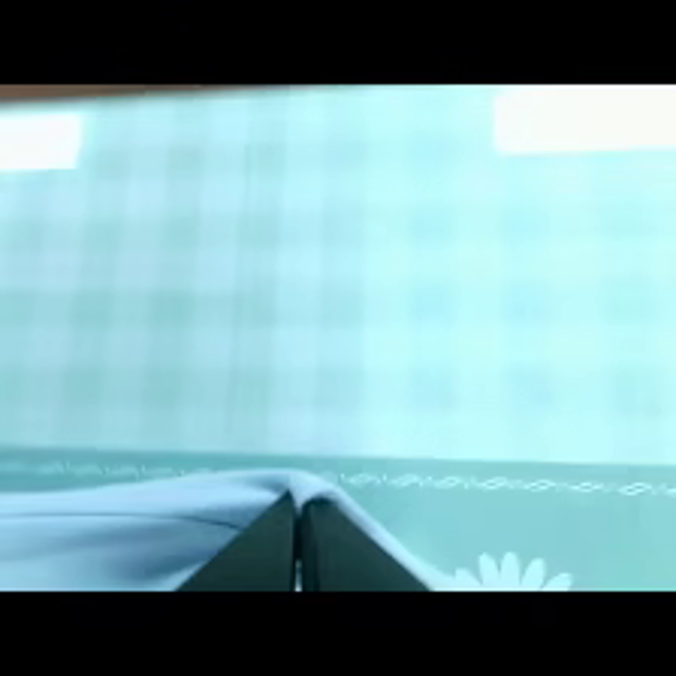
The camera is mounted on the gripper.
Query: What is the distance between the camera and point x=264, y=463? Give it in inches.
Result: 23.1 inches
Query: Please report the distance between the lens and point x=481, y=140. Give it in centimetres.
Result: 63.5 centimetres
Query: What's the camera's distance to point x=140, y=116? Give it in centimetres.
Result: 70.6 centimetres
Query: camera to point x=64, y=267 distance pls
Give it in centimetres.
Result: 67.1 centimetres
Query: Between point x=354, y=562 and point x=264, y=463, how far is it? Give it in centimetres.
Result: 44.6 centimetres
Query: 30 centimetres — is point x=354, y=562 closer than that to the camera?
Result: Yes
